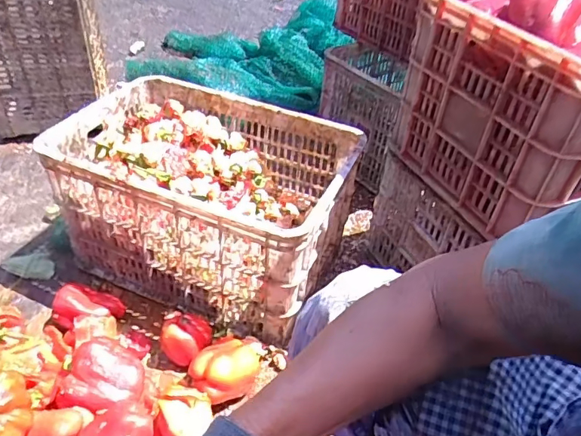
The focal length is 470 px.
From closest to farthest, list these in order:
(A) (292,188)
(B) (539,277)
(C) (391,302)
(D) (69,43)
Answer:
(B) (539,277) < (C) (391,302) < (A) (292,188) < (D) (69,43)

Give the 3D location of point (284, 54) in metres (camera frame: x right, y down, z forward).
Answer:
(-0.019, -0.550, 1.599)

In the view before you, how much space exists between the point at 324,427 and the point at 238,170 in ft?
2.46

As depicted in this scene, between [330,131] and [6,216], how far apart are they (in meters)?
0.80

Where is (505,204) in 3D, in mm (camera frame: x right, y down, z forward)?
(313, -20, 691)

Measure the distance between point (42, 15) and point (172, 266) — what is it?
81.2cm

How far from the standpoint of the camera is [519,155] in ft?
2.14

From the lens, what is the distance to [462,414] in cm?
38.2

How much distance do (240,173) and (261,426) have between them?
0.76 metres

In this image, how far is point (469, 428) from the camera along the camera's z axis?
0.38m

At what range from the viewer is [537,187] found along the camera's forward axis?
64.0 cm

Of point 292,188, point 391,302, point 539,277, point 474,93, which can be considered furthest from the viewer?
point 292,188

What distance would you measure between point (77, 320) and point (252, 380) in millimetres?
303

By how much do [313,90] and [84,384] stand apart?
3.874 feet

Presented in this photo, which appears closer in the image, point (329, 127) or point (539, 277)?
point (539, 277)

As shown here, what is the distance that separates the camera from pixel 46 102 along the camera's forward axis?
131.9 centimetres

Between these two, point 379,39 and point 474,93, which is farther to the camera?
point 379,39

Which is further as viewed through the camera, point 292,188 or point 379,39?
point 379,39

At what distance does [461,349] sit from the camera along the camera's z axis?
1.132ft

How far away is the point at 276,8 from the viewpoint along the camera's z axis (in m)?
2.30

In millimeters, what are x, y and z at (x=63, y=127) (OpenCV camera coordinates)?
(-425, -170, 889)

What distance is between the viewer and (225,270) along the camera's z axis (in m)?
0.82

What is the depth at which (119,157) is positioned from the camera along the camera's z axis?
93.9 centimetres
